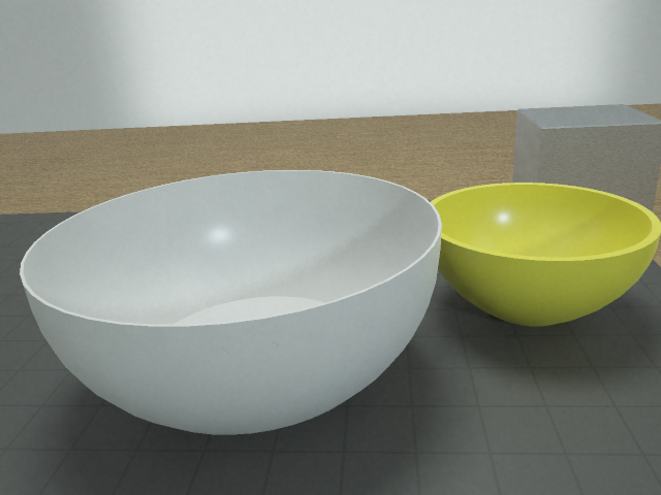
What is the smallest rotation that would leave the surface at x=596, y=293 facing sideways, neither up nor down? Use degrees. 22
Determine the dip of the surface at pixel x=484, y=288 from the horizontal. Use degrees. 67
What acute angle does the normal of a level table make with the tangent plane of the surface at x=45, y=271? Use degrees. 5
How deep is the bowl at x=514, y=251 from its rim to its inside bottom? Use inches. 1.9
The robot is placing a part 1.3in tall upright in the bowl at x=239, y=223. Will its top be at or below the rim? Yep.
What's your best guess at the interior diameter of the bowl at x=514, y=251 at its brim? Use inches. 4.5
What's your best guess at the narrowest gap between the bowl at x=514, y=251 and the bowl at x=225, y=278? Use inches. 0.3
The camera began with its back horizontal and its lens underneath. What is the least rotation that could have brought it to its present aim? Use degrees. 67
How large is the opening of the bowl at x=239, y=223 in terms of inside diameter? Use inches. 7.1
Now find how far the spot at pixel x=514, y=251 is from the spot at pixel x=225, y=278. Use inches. 7.2
